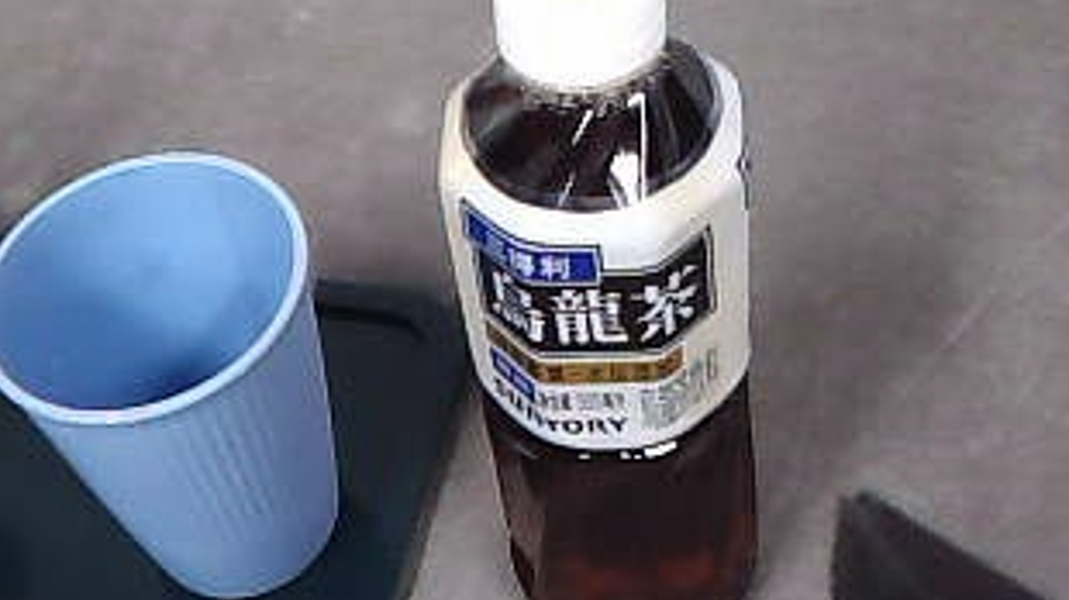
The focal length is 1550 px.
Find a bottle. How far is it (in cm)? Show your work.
Location: (591, 146)
Opposite edges: (458, 288), (745, 281)
Size in the image = √((745 - 458)² + (288 - 281)²) = 287 px
True size ≈ 5.7 cm
Depth = focal length × true size / size in the image = 1550 × 5.7 / 287 = 30.8 cm
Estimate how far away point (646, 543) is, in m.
0.36
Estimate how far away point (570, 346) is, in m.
0.31
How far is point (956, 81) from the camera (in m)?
0.51
